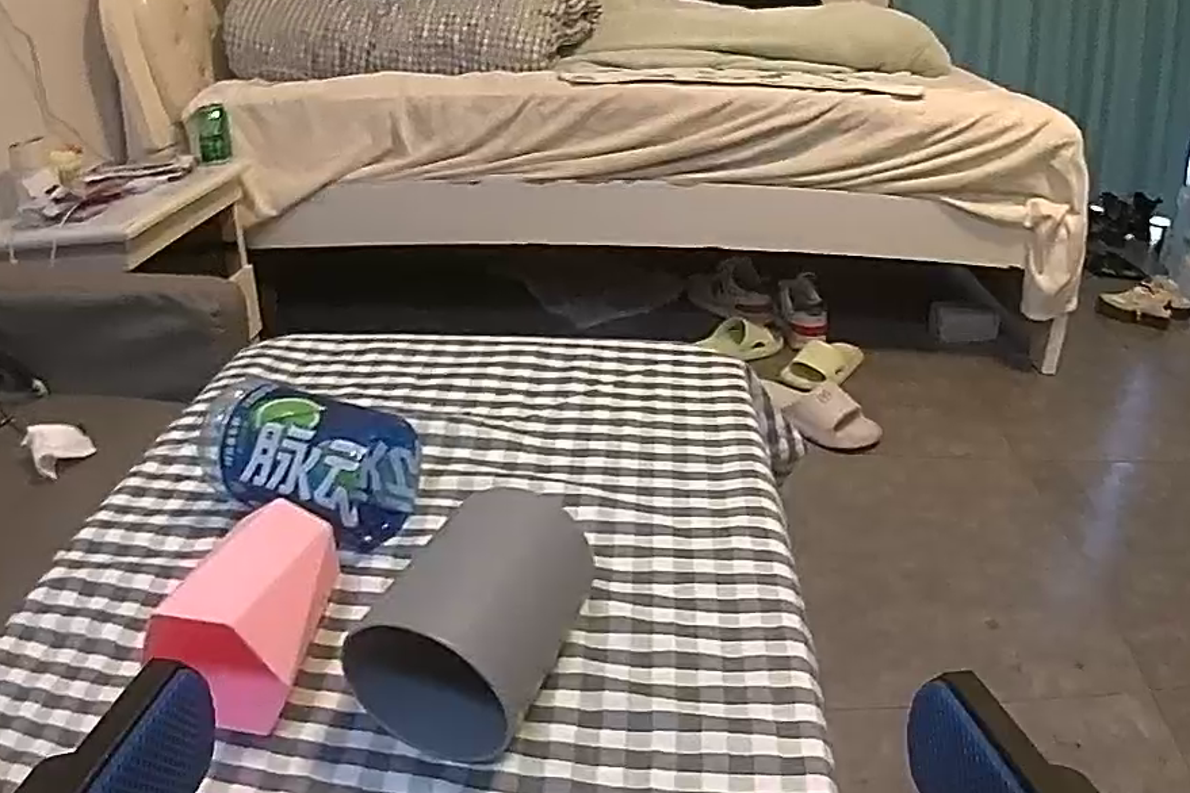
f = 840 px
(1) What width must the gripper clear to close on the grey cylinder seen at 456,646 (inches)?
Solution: Somewhere near 2.6 inches.
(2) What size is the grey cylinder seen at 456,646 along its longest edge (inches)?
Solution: 4.5 inches or so.
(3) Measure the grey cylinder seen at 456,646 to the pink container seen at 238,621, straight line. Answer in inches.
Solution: Best guess: 3.5 inches.
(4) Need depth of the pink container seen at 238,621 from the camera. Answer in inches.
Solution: Its depth is about 11.5 inches.
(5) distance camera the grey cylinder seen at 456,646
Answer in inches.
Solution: 10.9 inches or so.
